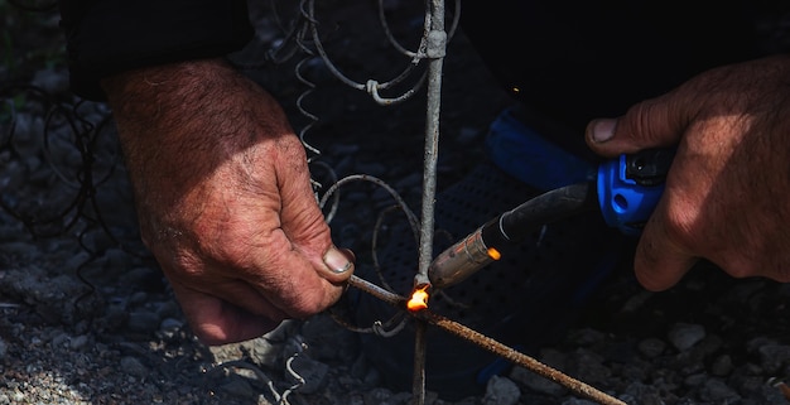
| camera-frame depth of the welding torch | 83.6 cm |
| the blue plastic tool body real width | 3.9 cm |
